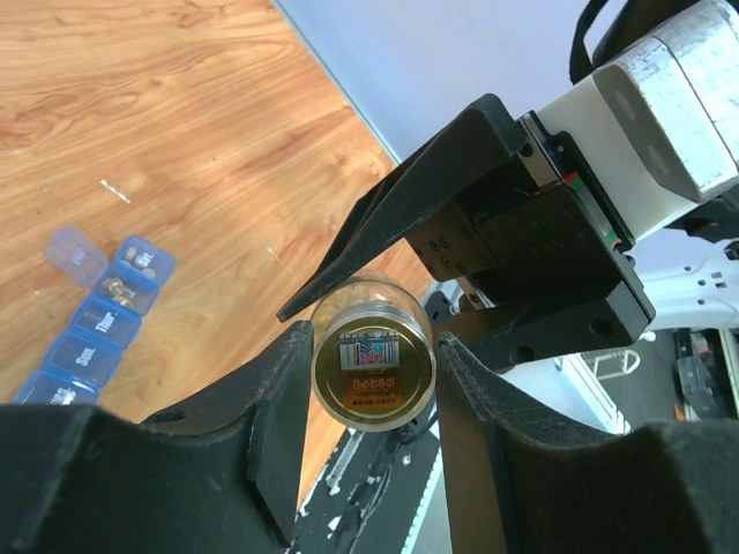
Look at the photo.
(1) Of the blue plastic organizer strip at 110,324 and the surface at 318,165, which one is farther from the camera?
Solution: the surface at 318,165
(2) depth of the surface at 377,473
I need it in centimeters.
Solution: 43.9 centimeters
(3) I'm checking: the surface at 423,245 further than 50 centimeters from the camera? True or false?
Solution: false
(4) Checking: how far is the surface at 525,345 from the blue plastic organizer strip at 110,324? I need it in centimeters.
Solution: 27.4 centimeters
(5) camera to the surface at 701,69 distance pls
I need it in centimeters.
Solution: 9.9 centimeters
